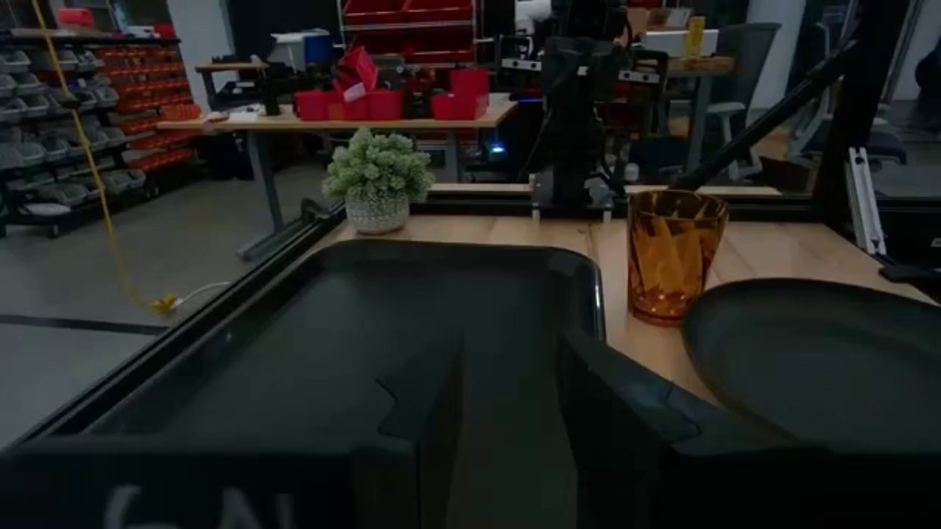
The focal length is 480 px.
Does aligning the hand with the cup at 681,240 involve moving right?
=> yes
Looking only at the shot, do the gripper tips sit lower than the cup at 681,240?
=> yes
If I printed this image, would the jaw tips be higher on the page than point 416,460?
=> yes
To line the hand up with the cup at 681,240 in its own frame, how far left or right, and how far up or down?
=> 17.0 centimetres right and 6.3 centimetres down
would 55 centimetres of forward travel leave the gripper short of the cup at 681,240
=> no
